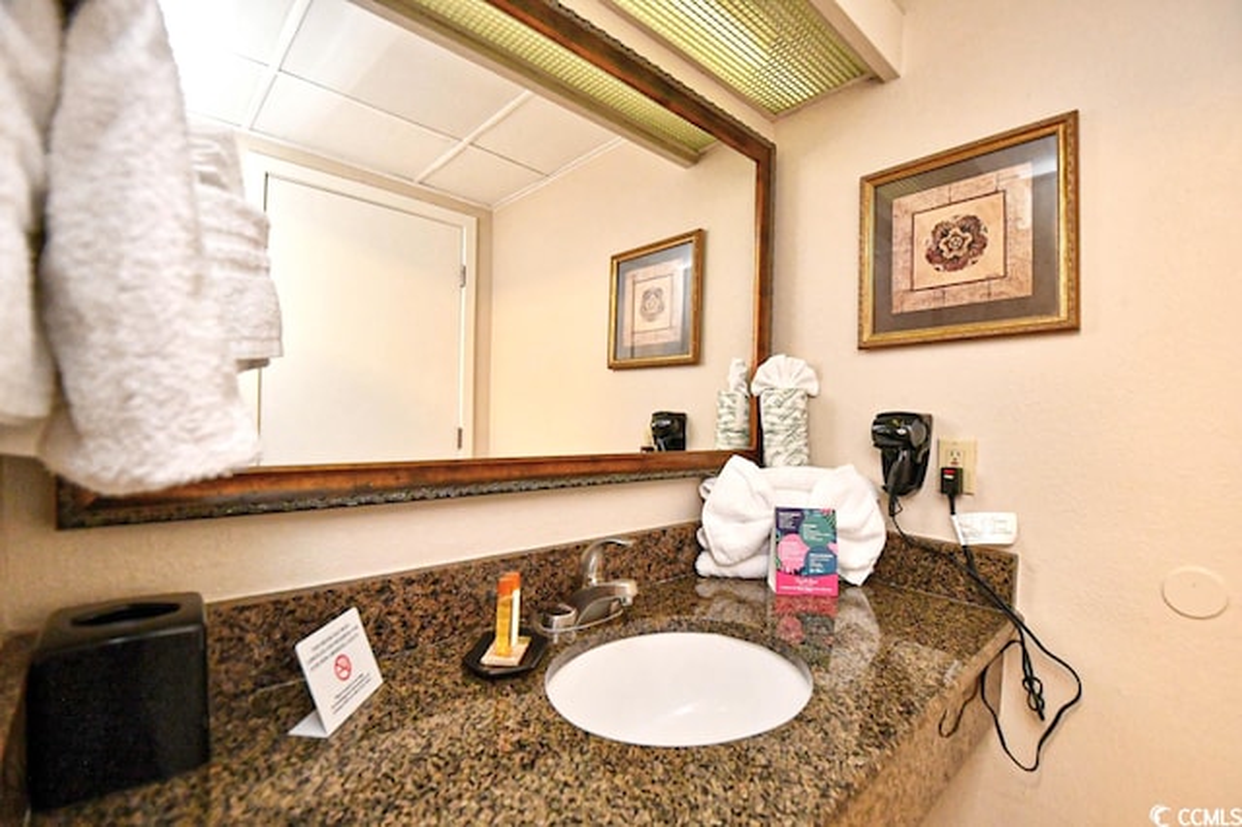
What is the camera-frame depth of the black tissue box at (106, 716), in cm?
44.4
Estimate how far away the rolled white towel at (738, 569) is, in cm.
108.3
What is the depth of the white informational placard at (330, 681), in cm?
57.6
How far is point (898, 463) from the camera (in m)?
1.041
